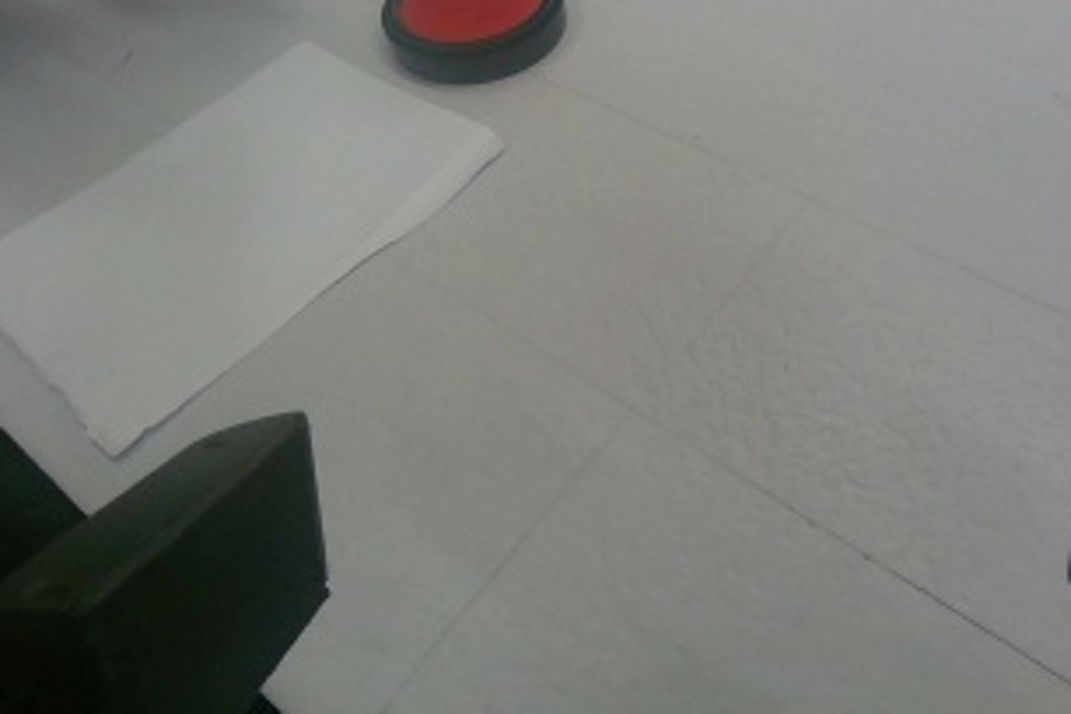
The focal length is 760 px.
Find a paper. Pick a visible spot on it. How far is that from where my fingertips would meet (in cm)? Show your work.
Where the fingertips would meet: pixel (685, 435), depth: about 11.2 cm
Paper: pixel (145, 281), depth: about 23.9 cm
Ahead = object depth - fingertip depth = 23.9 - 11.2 = 12.7 cm
Right of the fingertips: about -16.0 cm
Down from the fingertips: about -4.1 cm
Distance = sqrt(ahead^2 + right^2 + down^2) = sqrt(12.7^2 + (-16.0)^2 + (-4.1)^2) = 20.8 cm
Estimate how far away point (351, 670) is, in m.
0.174
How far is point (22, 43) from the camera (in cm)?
31.1
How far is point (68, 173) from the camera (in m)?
0.268
